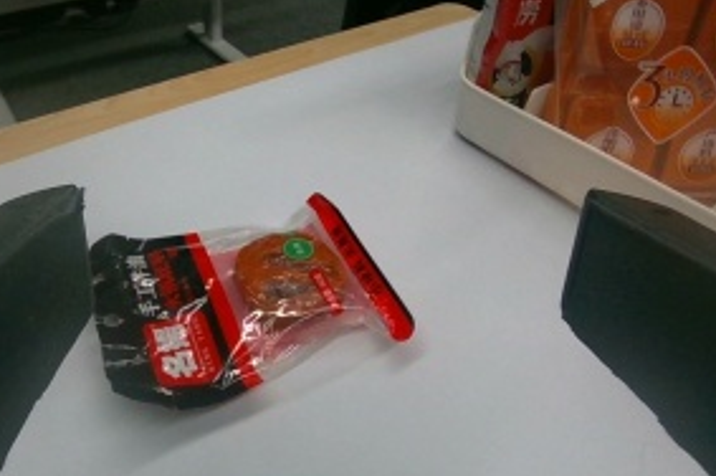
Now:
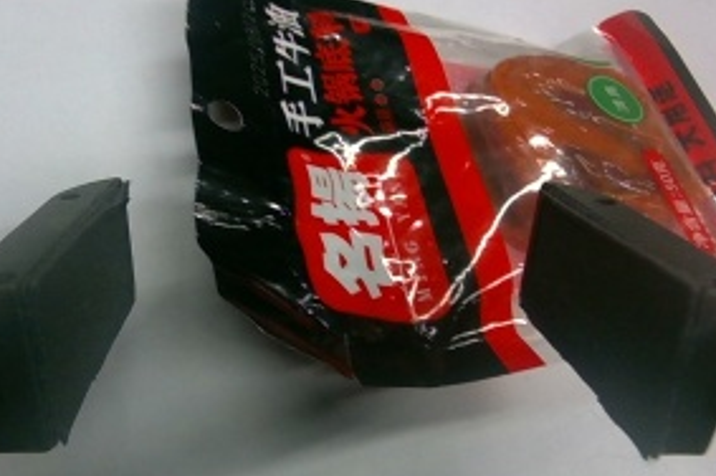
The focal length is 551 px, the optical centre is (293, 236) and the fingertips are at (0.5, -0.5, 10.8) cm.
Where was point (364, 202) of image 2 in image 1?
[182, 337]
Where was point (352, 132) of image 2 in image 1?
[174, 307]
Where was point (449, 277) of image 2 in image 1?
[222, 358]
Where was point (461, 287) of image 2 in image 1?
[229, 361]
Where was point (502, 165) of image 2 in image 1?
[242, 301]
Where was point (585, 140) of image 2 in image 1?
[281, 276]
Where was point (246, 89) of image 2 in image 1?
[120, 304]
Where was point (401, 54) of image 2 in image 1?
[192, 261]
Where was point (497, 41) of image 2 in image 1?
[243, 235]
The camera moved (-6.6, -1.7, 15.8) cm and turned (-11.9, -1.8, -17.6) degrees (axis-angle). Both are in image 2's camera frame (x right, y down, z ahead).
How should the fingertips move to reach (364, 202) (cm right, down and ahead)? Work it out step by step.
In image 1: (182, 337)
Lens distortion: small
Without the rotation = (182, 337) rotated by (11.9, 1.8, 17.6) degrees = (193, 188)
Disparity in x = 193 - 364 = -171 px
Pixels from centre = 193 - 293 = -100 px
Depth = (focal length · move right - pixels from centre · move ahead) / disparity = (551 · (-6.6) - (-100) · 15.8) / (-171) = (-3636.6 - (-1580)) / (-171) = -2056.6 / (-171) = 12.0 cm
Right of the camera = (x - centre x) · depth / focal length = (364 - 293) · 12.0 / 551 = 1.5 cm
Down from the camera = (y - centre y) · depth / focal length = (202 - 236) · 12.0 / 551 = -0.7 cm
Offset = (right, down, depth) - fingertips = (1.5, -0.7, 12.0) - (0.5, -0.5, 10.8) = (1.0, -0.2, 1.2) cm
Is that point where the fingertips would close? maybe
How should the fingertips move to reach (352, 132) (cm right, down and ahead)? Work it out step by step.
In image 1: (174, 307)
Lens distortion: small
Without the rotation = (174, 307) rotated by (11.9, 1.8, 17.6) degrees = (193, 157)
Disparity in x = 193 - 352 = -159 px
Pixels from centre = 193 - 293 = -100 px
Depth = (focal length · move right - pixels from centre · move ahead) / disparity = (551 · (-6.6) - (-100) · 15.8) / (-159) = (-3636.6 - (-1580)) / (-159) = -2056.6 / (-159) = 12.9 cm
Right of the camera = (x - centre x) · depth / focal length = (352 - 293) · 12.9 / 551 = 1.4 cm
Down from the camera = (y - centre y) · depth / focal length = (132 - 236) · 12.9 / 551 = -2.4 cm
Offset = (right, down, depth) - fingertips = (1.4, -2.4, 12.9) - (0.5, -0.5, 10.8) = (0.9, -1.9, 2.1) cm
Is that point where the fingertips would close? no
